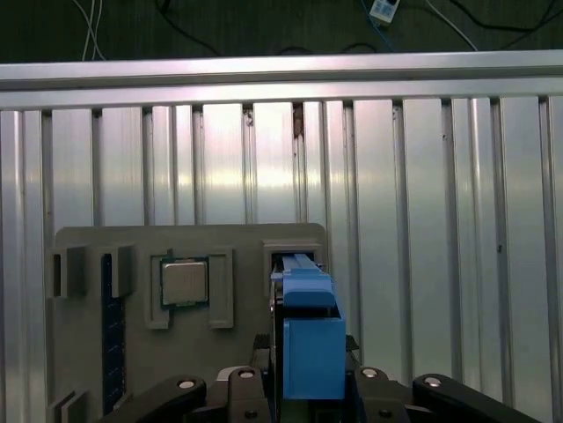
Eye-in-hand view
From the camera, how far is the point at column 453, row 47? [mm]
1138 mm

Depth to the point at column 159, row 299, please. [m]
0.254 m

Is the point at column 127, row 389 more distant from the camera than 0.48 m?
No

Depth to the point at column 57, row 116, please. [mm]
274 mm

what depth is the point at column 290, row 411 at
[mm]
117 mm

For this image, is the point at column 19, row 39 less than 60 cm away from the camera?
No

